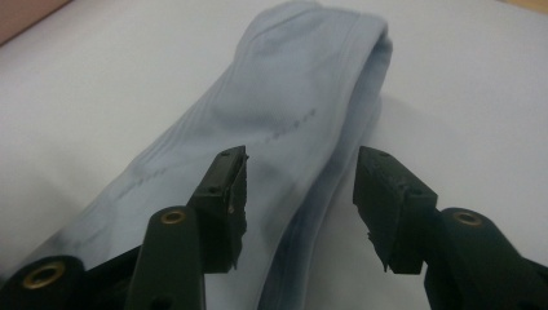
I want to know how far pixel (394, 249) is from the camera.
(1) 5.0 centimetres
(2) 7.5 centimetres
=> (2) 7.5 centimetres
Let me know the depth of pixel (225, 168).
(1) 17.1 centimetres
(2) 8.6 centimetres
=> (2) 8.6 centimetres
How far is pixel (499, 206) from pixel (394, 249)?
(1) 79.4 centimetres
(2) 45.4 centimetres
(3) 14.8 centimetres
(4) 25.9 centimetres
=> (3) 14.8 centimetres
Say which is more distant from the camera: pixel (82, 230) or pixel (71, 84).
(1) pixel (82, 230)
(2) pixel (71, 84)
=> (2) pixel (71, 84)
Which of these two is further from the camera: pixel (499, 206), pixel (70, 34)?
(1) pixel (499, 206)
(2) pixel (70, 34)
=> (2) pixel (70, 34)
